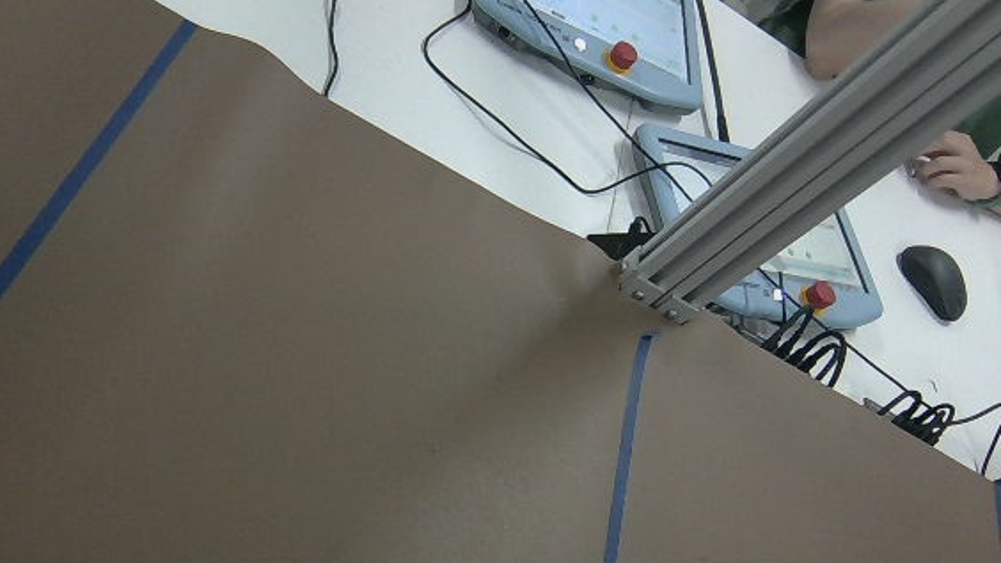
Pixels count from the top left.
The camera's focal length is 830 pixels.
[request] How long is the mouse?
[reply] Around 10.2 centimeters.
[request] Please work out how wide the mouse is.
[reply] Around 6.1 centimeters.
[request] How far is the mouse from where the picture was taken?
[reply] Around 103.8 centimeters.
